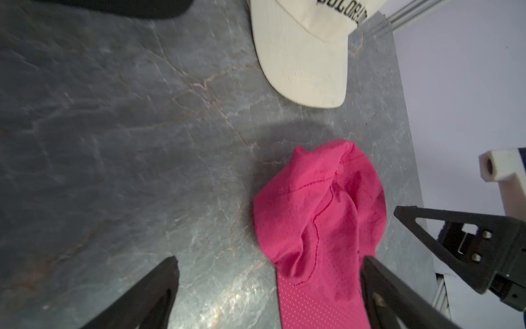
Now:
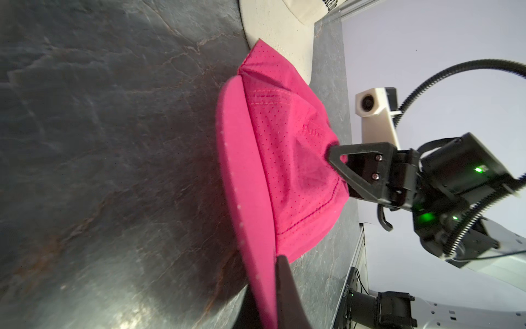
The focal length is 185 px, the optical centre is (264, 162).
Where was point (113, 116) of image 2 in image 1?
[114, 151]
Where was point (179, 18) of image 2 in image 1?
[187, 60]
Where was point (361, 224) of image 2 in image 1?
[439, 276]
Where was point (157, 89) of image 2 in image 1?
[159, 125]
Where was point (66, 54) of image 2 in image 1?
[80, 103]
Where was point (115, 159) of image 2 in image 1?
[110, 190]
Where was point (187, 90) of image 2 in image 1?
[189, 123]
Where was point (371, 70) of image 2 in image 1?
[437, 81]
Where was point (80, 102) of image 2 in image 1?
[86, 141]
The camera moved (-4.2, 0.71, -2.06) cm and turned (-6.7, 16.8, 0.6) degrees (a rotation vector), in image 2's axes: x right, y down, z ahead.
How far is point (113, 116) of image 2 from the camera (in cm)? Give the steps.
Match in image 1: (114, 151)
Lens distortion: small
Without the rotation = (114, 151) rotated by (6.7, -16.8, -0.6) degrees = (-13, 123)
Parallax in x = -13 - 113 = -126 px
Pixels from centre = -13 - 264 = -277 px
Depth = (focal length * move right - pixels from centre * move ahead) / parallax = (185 * (-4.2) - (-277) * (-2.06)) / (-126) = (-777 - 570.62) / (-126) = -1347.62 / (-126) = 10.7 cm
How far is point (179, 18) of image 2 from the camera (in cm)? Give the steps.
Match in image 1: (187, 60)
Lens distortion: small, but non-square pixels can throw off triangulation
Estimated depth ≈ 14.1 cm
